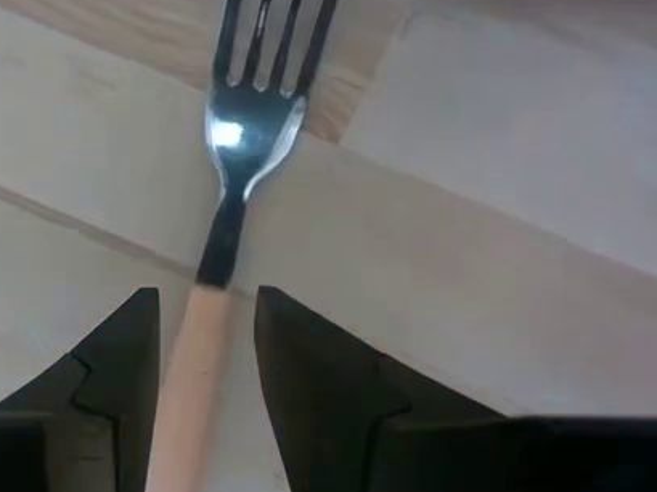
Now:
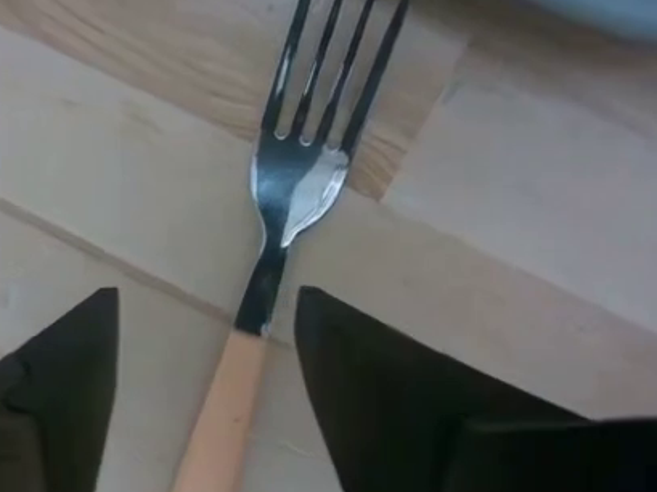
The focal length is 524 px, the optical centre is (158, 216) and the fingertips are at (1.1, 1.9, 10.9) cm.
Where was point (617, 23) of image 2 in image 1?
out of view
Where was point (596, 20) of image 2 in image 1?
out of view
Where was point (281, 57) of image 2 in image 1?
out of view
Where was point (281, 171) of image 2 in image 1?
[236, 119]
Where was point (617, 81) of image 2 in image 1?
[583, 1]
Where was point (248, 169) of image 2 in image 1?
[202, 119]
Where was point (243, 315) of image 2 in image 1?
[205, 269]
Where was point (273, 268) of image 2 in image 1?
[233, 218]
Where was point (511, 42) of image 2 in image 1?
out of view
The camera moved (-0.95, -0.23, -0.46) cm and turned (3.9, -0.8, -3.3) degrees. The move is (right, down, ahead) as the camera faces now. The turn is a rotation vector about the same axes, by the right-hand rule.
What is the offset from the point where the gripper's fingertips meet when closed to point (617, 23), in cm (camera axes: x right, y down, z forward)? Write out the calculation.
In image 1: out of view, so can't triangulate
Depth by eye ≈ 9.7 cm
Right of the camera = (x - centre x) · depth / focal length = (617 - 158) · 9.7 / 524 = 8.5 cm
Down from the camera = (y - centre y) · depth / focal length = (23 - 216) · 9.7 / 524 = -3.6 cm
From the fingertips = (right, down, depth) - fingertips = (8.5, -3.6, 9.7) - (1.1, 1.9, 10.9) = (7.4, -5.5, -1.2) cm
Between the fingers? no
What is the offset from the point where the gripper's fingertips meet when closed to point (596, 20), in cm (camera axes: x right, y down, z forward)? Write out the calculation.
In image 1: out of view, so can't triangulate
Depth by eye ≈ 9.8 cm
Right of the camera = (x - centre x) · depth / focal length = (596 - 158) · 9.8 / 524 = 8.2 cm
Down from the camera = (y - centre y) · depth / focal length = (20 - 216) · 9.8 / 524 = -3.7 cm
From the fingertips = (right, down, depth) - fingertips = (8.2, -3.7, 9.8) - (1.1, 1.9, 10.9) = (7.1, -5.6, -1.1) cm
Between the fingers? no
